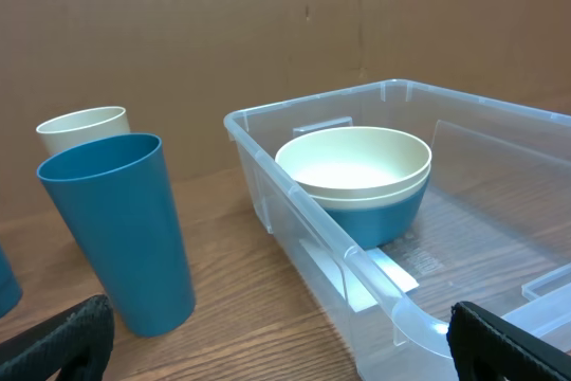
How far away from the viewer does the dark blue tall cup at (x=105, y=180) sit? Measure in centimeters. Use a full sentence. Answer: Relative to the camera, the dark blue tall cup at (x=105, y=180) sits at a depth of 23.0 centimeters.
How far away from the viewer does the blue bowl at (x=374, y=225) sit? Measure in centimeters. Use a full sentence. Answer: Relative to the camera, the blue bowl sits at a depth of 34.0 centimeters.
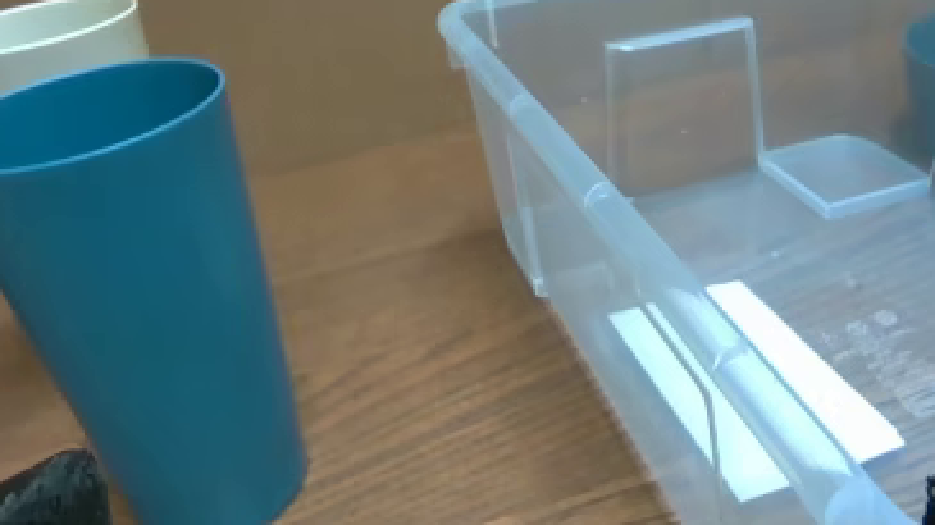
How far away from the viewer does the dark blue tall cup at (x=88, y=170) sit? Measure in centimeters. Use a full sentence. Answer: Relative to the camera, the dark blue tall cup at (x=88, y=170) sits at a depth of 22.9 centimeters.
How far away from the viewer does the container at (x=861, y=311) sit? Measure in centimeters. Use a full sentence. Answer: Relative to the camera, the container at (x=861, y=311) sits at a depth of 38.8 centimeters.
